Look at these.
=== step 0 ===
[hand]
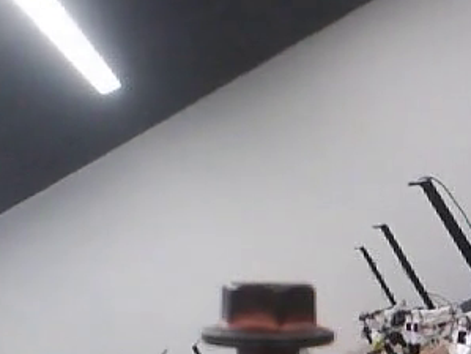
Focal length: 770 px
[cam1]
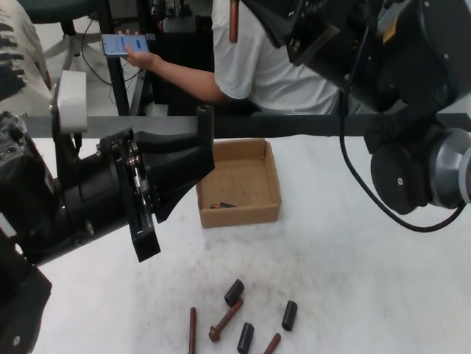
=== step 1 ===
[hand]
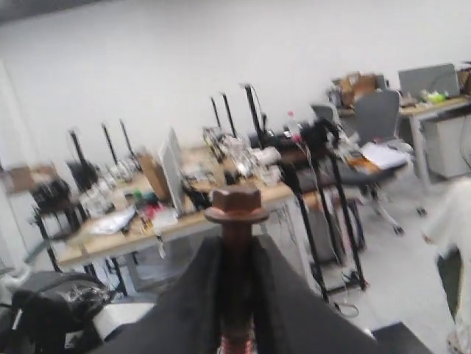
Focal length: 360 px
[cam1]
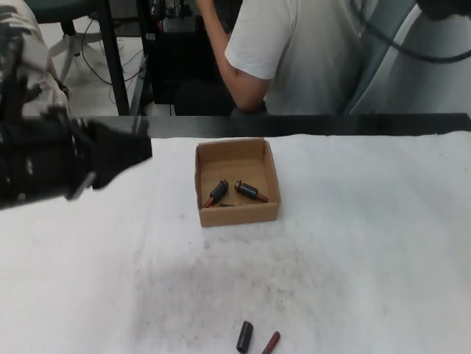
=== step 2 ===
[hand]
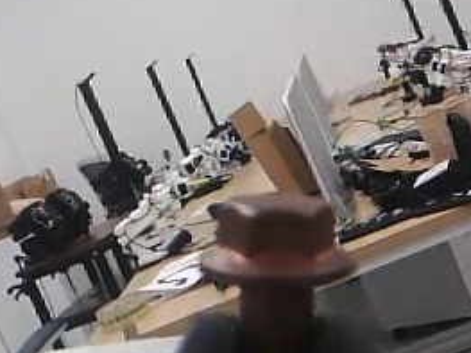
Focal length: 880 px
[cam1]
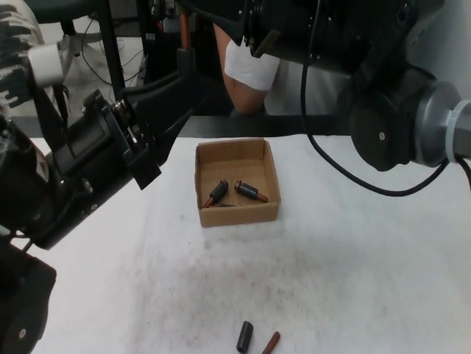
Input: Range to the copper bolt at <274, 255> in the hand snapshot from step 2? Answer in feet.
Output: 0.3 feet
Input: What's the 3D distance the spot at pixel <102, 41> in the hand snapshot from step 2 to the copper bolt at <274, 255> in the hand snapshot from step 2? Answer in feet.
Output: 16.4 feet
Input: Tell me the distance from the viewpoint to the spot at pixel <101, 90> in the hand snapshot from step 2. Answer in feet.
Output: 16.5 feet
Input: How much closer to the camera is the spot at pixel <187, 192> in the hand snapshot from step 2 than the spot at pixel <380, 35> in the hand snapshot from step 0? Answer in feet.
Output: 7.4 feet
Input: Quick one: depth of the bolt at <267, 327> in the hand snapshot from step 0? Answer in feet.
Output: 0.4 feet
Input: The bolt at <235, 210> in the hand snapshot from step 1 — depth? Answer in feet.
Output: 0.3 feet
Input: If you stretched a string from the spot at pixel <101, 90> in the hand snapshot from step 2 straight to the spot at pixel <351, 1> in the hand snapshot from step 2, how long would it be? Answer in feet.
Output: 5.0 feet
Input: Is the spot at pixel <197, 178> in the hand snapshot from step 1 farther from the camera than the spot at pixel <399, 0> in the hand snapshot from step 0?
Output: nope
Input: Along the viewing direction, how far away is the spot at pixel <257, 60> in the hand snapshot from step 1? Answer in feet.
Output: 15.3 feet
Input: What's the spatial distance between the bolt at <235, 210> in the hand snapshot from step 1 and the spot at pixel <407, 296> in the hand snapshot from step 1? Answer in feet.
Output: 7.2 feet
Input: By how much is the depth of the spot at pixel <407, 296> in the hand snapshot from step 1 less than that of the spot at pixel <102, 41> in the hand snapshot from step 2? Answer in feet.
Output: 9.9 feet
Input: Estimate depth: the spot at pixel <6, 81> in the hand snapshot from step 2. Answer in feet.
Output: 16.9 feet
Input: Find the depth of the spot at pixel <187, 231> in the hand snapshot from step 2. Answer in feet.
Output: 8.1 feet
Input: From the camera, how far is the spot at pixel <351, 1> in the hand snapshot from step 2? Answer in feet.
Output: 15.2 feet
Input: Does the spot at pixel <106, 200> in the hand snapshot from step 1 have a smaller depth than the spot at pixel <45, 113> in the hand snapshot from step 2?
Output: yep
